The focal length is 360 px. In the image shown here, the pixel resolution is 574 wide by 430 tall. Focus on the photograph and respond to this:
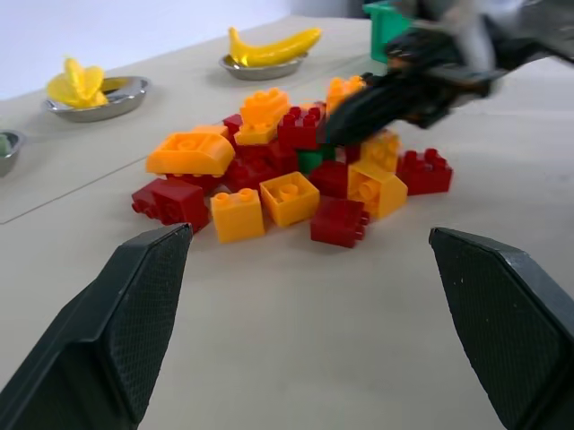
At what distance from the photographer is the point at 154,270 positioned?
74mm

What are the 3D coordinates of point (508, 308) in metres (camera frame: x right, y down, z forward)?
(0.043, 0.018, 0.068)

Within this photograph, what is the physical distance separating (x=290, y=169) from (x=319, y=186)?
0.094ft

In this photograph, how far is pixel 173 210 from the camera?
0.797 ft

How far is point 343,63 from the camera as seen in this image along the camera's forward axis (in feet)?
1.87

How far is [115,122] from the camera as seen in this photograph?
0.44m

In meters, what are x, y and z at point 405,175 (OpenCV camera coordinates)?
(0.086, -0.030, 0.257)

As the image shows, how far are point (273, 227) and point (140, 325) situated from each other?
184 mm

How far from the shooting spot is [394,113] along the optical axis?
0.756 feet

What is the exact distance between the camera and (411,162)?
0.850 ft

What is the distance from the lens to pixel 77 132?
426 mm

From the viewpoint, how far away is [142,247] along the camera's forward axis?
0.07 metres

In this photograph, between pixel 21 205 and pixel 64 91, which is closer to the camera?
pixel 21 205

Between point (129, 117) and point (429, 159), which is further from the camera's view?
point (129, 117)

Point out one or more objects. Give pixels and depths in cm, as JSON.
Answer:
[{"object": "green block", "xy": [311, 161], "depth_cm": 27.6}]

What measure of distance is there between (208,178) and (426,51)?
0.17 metres

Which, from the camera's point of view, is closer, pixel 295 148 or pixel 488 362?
pixel 488 362

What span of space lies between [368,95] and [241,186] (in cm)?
11.1
